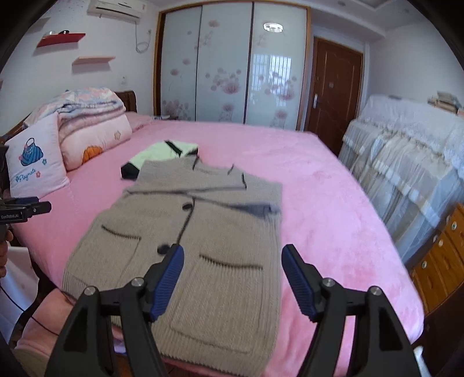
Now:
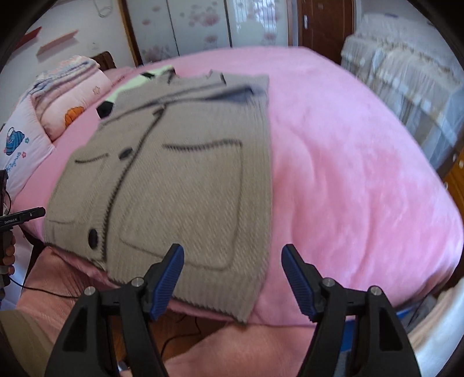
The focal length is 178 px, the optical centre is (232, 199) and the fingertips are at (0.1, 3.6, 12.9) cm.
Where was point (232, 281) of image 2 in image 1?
[252, 359]
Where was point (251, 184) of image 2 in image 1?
[268, 302]
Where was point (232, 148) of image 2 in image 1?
[256, 272]
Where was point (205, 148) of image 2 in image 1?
[235, 267]
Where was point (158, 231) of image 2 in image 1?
[203, 327]
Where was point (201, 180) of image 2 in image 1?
[235, 295]
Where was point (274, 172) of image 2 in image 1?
[282, 292]
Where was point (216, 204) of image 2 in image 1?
[245, 314]
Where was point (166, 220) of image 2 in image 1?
[210, 321]
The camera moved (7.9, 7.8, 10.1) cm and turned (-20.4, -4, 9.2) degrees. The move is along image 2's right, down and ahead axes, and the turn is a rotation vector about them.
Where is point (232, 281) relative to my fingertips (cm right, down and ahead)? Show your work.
Match in image 1: (252, 359)
Lens distortion: too large to triangulate
Depth by eye ≈ 15.1 cm
Right of the camera ≈ 0.0 cm
Down from the camera ≈ 7.5 cm
From the fingertips = (right, down, depth) - fingertips = (0.0, 7.5, 15.1) - (0.1, 3.6, 12.9) = (-0.1, 3.9, 2.2) cm
Is that point where the fingertips would close? no
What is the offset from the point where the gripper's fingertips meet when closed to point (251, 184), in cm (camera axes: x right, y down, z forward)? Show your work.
Match in image 1: (268, 302)
Lens distortion: too large to triangulate
Depth by eye ≈ 19.8 cm
Right of the camera = (x - centre x) * depth / focal length = (251 - 232) * 19.8 / 178 = 2.1 cm
Down from the camera = (y - centre y) * depth / focal length = (184 - 199) * 19.8 / 178 = -1.7 cm
From the fingertips = (right, down, depth) - fingertips = (2.1, -1.7, 19.8) - (0.1, 3.6, 12.9) = (2.0, -5.3, 6.9) cm
Is that point where the fingertips would close? no
